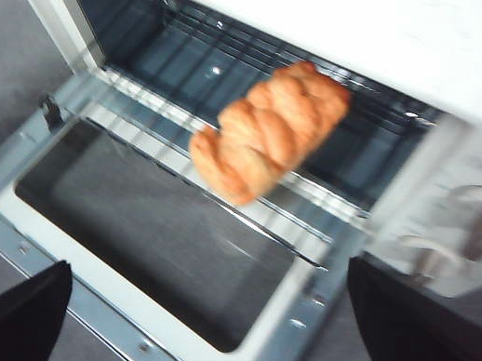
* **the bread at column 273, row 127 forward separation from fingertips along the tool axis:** 0.139 m.
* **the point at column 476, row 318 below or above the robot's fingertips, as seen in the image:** Below.
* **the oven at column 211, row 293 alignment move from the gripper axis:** 0.001 m right / 0.139 m down.
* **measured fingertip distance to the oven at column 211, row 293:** 0.221 m.
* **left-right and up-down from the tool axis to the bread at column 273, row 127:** 0.037 m right / 0.006 m up.
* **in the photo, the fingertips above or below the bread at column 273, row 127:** Below.
